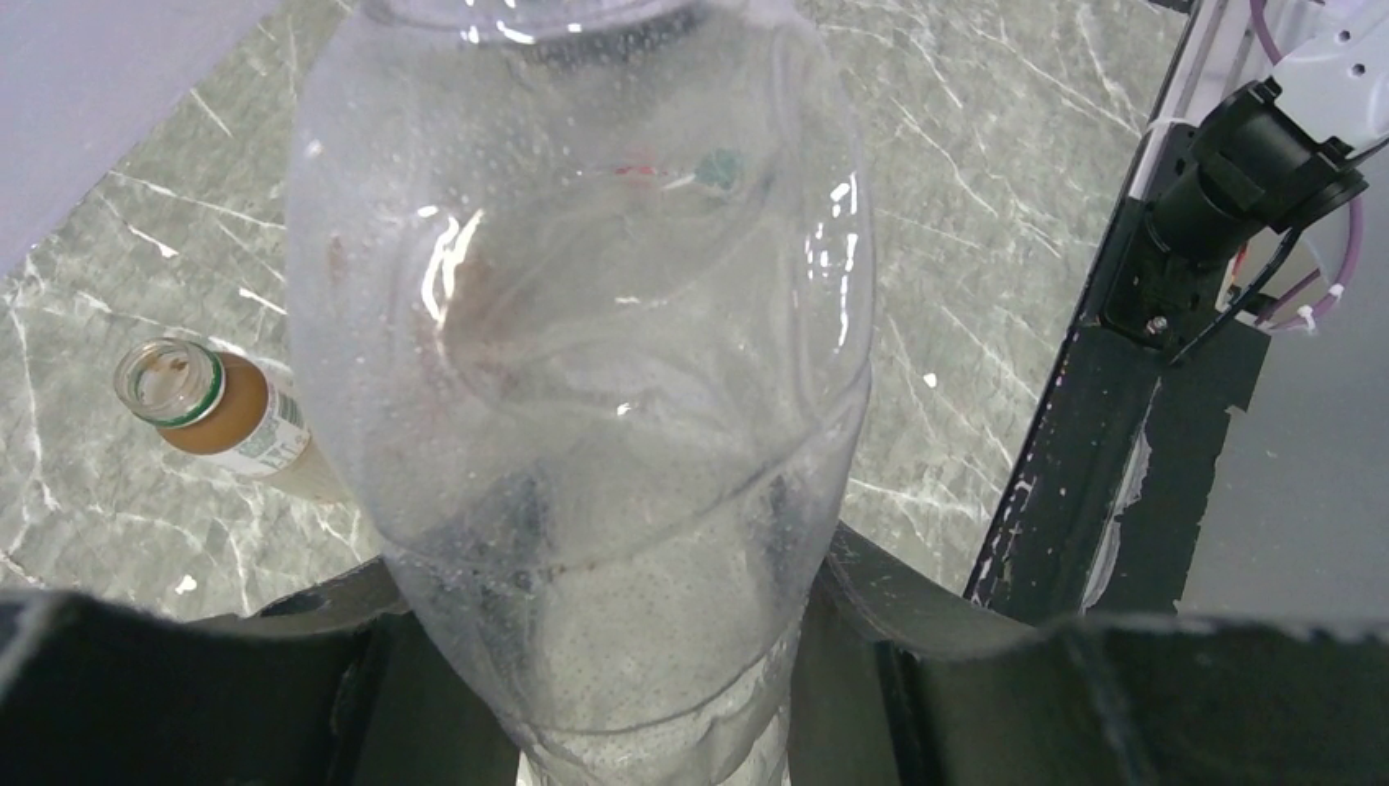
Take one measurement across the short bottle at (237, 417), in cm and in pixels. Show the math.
Actual span ≈ 5.0 cm
Edge pixels: (218, 464), (258, 369)
Apparent span = sqrt((258 - 218)^2 + (464 - 369)^2) = 103 px
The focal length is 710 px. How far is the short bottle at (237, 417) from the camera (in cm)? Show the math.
Depth = focal length * actual span / apparent span = 710 * 5.0 / 103 = 34.5 cm
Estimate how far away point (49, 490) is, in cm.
46.2
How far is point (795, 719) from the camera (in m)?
0.109
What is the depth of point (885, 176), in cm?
55.0
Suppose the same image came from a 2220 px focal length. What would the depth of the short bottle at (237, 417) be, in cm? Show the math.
Depth = focal length * actual span / apparent span = 2220 * 5.0 / 103 = 107.8 cm
